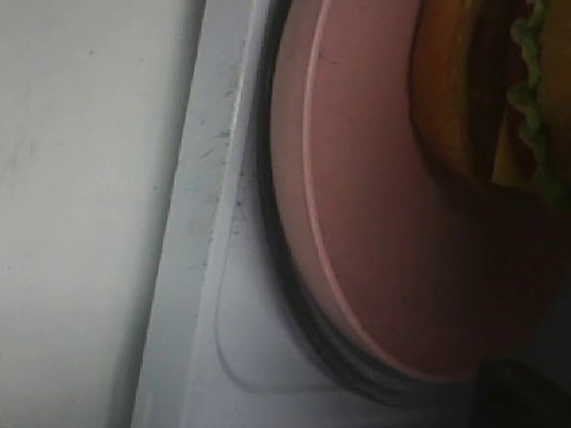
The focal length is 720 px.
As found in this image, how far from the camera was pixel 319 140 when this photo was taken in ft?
0.901

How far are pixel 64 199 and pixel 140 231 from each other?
0.035 m

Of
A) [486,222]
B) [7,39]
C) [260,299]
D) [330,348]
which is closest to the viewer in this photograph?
[7,39]

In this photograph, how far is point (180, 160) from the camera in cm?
25.6

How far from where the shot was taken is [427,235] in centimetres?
32.5

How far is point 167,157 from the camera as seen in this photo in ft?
0.937

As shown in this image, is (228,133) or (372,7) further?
(372,7)

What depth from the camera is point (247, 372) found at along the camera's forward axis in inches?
10.24

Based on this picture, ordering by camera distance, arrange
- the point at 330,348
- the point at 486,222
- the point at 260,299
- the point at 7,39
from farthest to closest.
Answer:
1. the point at 486,222
2. the point at 330,348
3. the point at 260,299
4. the point at 7,39

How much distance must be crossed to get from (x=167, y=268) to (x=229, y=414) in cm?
5.7

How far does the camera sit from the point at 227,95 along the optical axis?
24.6 cm

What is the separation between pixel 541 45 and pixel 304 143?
99 mm

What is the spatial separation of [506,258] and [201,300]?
0.582ft

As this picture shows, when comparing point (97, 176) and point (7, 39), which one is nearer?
point (7, 39)

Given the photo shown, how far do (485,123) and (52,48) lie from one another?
16.8cm

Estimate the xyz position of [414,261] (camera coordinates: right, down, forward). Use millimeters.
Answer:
(56, 21, 318)

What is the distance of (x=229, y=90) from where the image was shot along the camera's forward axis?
24.5 cm

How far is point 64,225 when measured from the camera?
0.844 feet

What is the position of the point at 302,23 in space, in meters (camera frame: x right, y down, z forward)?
(0.005, -0.061, 0.233)

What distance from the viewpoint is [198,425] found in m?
0.246

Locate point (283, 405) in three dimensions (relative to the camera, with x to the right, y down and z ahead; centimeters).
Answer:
(-0.1, 7.4, 27.8)

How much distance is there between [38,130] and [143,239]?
60mm
